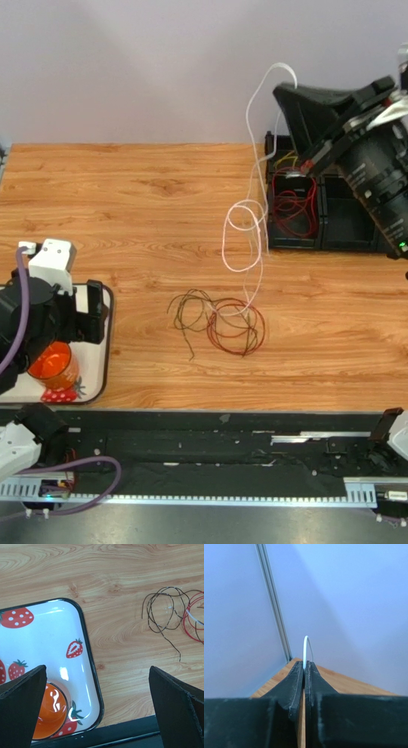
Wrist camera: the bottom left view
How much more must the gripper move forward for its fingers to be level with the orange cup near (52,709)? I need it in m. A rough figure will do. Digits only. 0.04
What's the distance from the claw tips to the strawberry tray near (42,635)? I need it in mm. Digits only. 254
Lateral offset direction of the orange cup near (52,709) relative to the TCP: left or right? left
